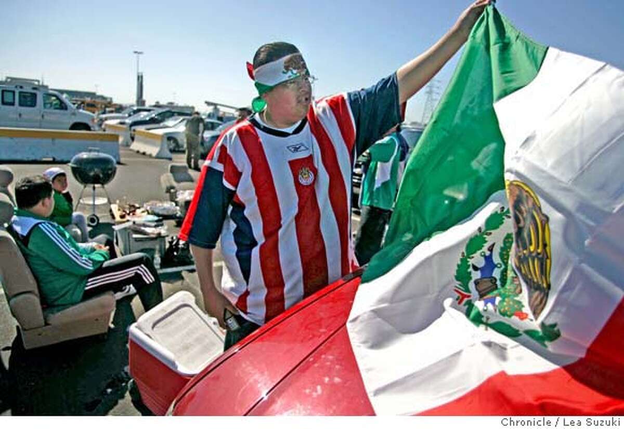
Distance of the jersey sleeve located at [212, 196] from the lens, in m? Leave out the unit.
1.84
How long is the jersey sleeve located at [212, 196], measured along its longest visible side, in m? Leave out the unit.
0.37
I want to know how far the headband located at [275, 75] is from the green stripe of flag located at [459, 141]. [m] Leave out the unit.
0.60
